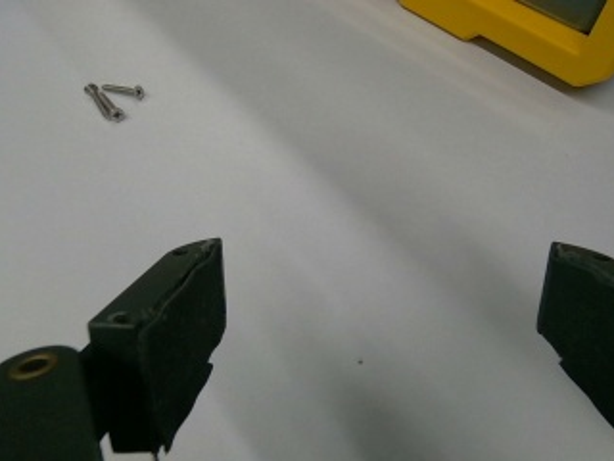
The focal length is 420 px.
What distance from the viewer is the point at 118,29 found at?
0.27 metres

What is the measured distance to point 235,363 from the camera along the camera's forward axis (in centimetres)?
15.3

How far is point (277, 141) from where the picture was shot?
207mm

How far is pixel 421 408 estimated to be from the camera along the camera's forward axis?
137mm

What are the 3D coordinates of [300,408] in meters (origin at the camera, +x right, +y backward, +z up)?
(-0.002, -0.142, -0.060)

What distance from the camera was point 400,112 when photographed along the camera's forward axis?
207 millimetres

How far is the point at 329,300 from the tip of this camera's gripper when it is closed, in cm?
5.4

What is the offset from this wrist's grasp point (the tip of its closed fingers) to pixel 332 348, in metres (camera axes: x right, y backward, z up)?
(-0.008, -0.040, -0.036)

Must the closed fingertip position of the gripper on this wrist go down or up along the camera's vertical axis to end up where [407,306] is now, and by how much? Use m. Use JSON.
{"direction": "down", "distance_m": 0.022}

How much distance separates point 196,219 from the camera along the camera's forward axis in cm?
18.9

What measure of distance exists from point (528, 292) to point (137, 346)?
140 millimetres

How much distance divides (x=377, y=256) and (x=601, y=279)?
99 millimetres

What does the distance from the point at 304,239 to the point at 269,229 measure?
0.053ft

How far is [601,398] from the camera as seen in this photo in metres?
0.07

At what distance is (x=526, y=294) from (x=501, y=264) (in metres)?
0.01

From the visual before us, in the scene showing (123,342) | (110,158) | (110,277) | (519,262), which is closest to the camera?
(123,342)

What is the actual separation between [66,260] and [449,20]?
228 mm

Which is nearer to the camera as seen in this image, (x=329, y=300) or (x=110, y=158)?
(x=329, y=300)

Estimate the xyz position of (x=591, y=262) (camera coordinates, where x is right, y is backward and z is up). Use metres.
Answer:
(0.055, -0.076, -0.006)

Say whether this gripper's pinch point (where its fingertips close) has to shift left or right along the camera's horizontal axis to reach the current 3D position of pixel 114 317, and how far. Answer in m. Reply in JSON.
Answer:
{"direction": "left", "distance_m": 0.047}

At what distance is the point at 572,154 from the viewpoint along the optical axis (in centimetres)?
18.2

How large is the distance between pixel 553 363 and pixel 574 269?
0.08m

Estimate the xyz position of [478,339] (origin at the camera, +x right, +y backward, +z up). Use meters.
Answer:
(0.062, -0.146, -0.039)

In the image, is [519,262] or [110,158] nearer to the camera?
[519,262]

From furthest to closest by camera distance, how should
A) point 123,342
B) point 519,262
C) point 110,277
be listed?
1. point 110,277
2. point 519,262
3. point 123,342

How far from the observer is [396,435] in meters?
0.13
